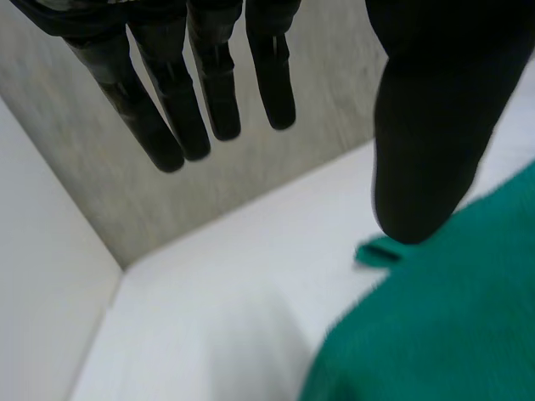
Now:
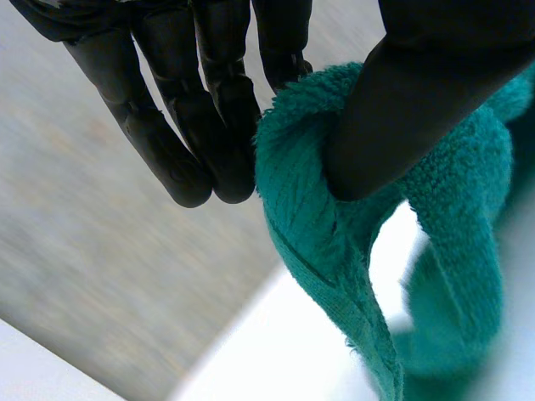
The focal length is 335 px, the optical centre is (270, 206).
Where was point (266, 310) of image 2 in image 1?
[242, 218]
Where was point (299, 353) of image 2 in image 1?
[257, 249]
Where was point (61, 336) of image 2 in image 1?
[70, 174]
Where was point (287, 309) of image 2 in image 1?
[260, 221]
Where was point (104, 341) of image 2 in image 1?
[102, 192]
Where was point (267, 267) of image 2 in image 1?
[256, 190]
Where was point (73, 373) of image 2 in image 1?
[71, 206]
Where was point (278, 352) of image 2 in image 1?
[241, 245]
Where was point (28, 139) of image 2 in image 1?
out of view
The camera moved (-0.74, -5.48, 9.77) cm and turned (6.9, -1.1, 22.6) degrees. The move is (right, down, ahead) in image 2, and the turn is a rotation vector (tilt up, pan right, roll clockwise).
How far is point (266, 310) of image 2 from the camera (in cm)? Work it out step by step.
Match in image 1: (242, 218)
Lens distortion: small
Corrected for the turn = (242, 218) rotated by (-6.9, 1.1, -22.6) degrees = (263, 266)
Disparity in y = 266 - 310 = -44 px
Pixels from centre = 266 - 206 = 60 px
Depth = (focal length * move down - pixels from centre * move ahead) / disparity = (335 * (-5.48) - 60 * 9.77) / (-44) = (-1835.8 - 586.2) / (-44) = -2422 / (-44) = 55.0 cm
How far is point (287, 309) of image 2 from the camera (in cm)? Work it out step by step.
Match in image 1: (260, 221)
Lens distortion: small
Corrected for the turn = (260, 221) rotated by (-6.9, 1.1, -22.6) degrees = (281, 262)
Disparity in y = 262 - 309 = -47 px
Pixels from centre = 262 - 206 = 56 px
Depth = (focal length * move down - pixels from centre * move ahead) / disparity = (335 * (-5.48) - 56 * 9.77) / (-47) = (-1835.8 - 547.12) / (-47) = -2382.92 / (-47) = 50.7 cm
